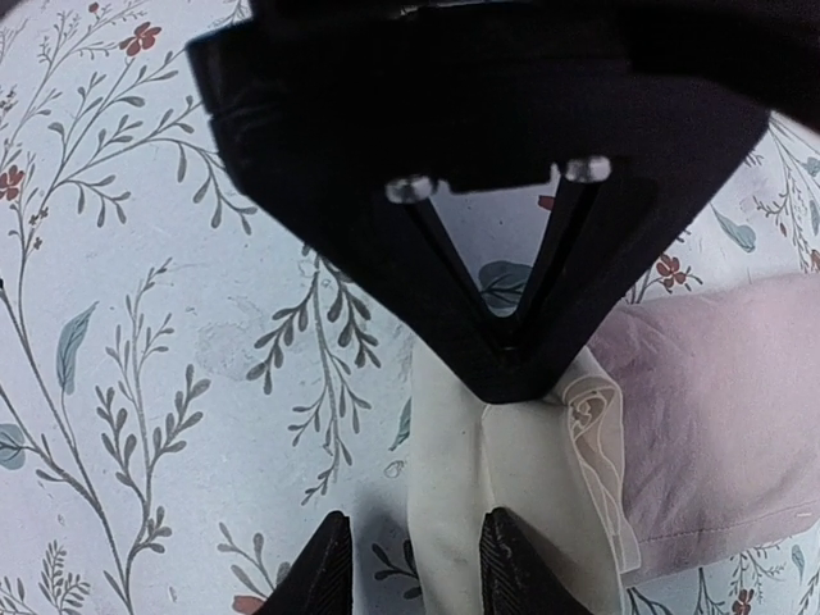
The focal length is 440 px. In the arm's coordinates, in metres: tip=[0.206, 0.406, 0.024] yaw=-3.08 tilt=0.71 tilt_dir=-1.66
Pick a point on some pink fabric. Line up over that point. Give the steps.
Pink fabric: pixel (715, 372)
Where the gripper would land: (412, 519)
Offset right in the picture ≈ 0.107 m
Offset up in the picture ≈ 0.034 m
Picture right, in the arm's axes = (cos(yaw), sin(yaw)) = (cos(-3.08), sin(-3.08)) = (-0.998, -0.062)
Picture up, in the arm's axes = (-sin(yaw), cos(yaw)) = (0.062, -0.998)
Move = offset right × picture right + offset up × picture up = 0.107 × (-0.998, -0.062) + 0.034 × (0.062, -0.998) = (-0.105, -0.041) m
Goal = tip + move = (0.206, 0.406) + (-0.105, -0.041) = (0.101, 0.365) m
Length of the move = √((-0.105)² + (-0.041)²) = 0.113 m
Lined up before moving (within 0.02 m)? 0.113 ≥ 0.02, so no
